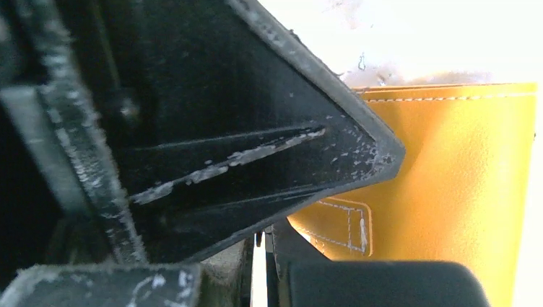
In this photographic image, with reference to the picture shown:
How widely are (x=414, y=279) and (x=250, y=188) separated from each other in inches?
2.11

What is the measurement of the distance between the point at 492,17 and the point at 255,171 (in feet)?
0.324

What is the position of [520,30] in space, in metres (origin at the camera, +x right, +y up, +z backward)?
(0.083, 0.041, -0.104)

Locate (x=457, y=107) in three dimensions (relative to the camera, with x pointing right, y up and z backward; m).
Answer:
(0.060, 0.015, -0.100)

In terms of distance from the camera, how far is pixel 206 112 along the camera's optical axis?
0.208ft

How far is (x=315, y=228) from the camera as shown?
0.457 ft

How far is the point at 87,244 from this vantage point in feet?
0.187

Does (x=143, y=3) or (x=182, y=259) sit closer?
(x=143, y=3)

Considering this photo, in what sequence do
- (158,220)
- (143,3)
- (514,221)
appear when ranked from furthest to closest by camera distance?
(514,221), (158,220), (143,3)

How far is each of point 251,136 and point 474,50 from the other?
0.092m

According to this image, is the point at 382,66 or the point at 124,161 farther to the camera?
the point at 382,66

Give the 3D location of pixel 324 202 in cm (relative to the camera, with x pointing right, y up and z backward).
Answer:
(2.3, -2.2, -13.5)

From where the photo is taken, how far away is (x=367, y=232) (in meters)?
0.125

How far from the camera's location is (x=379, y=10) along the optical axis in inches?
4.76

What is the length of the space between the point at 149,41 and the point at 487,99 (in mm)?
97

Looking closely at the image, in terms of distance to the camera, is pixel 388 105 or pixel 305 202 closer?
pixel 305 202

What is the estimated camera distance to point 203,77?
0.191 feet

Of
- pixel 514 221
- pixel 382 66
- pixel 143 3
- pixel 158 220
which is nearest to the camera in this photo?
pixel 143 3

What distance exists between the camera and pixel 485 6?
10.7 cm

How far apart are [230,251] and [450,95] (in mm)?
84

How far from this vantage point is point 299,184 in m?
0.087

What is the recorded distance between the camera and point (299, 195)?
89 millimetres
